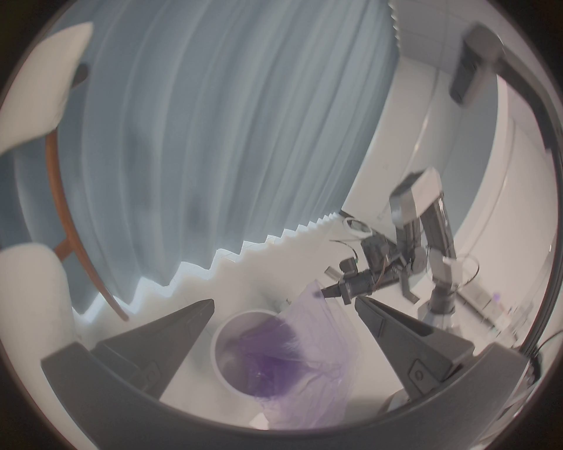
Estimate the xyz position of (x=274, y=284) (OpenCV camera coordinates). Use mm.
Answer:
(-37, 322, 802)

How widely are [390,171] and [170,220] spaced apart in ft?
7.12

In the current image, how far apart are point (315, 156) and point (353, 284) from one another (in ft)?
2.68

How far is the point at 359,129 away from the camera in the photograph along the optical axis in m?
1.11

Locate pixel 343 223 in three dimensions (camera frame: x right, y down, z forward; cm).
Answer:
(81.4, -2.5, 189.9)

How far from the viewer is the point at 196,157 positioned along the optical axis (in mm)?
414

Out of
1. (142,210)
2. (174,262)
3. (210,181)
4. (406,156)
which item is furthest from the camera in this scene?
(406,156)

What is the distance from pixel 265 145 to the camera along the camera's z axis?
0.56 metres

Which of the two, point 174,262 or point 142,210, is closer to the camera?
point 142,210

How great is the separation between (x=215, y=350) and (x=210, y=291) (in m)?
0.41

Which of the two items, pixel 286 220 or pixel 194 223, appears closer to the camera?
pixel 194 223

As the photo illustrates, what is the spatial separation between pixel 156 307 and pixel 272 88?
95.9 cm

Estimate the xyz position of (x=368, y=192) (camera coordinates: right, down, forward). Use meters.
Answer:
(1.140, -0.434, 1.788)

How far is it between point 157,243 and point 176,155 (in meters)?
0.28

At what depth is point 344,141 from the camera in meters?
1.05

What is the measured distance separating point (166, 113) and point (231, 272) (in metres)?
0.73

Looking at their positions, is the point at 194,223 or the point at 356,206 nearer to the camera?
the point at 194,223

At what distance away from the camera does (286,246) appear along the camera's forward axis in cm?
114.9

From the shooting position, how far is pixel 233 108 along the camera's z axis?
35.7cm

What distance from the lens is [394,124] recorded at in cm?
134.7

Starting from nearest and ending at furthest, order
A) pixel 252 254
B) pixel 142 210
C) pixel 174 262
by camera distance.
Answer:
pixel 142 210
pixel 174 262
pixel 252 254

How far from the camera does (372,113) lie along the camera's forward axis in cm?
116.0

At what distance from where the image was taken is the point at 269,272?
0.86 meters
